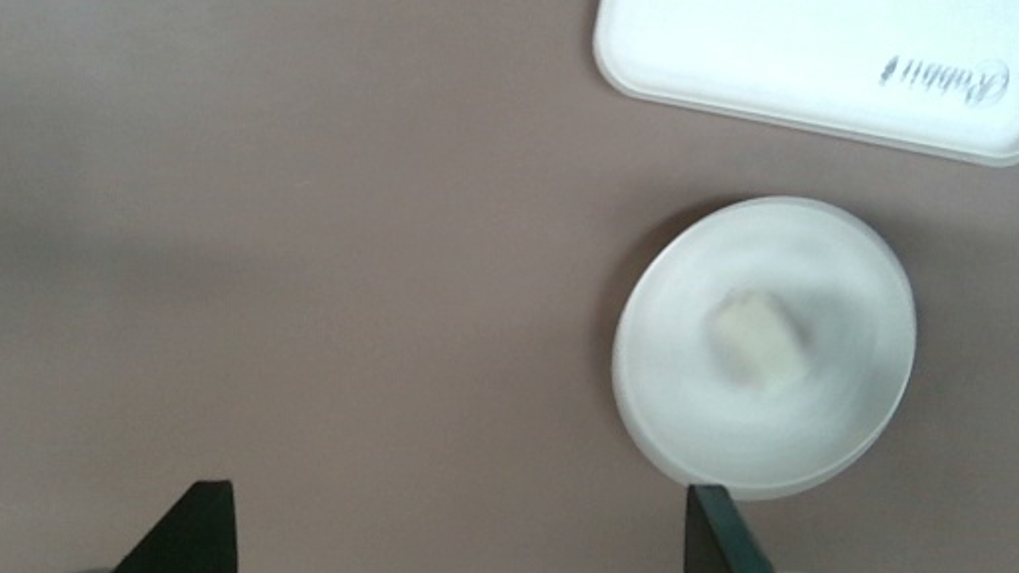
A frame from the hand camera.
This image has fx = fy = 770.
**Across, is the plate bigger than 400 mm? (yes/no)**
No.

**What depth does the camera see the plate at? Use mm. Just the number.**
513

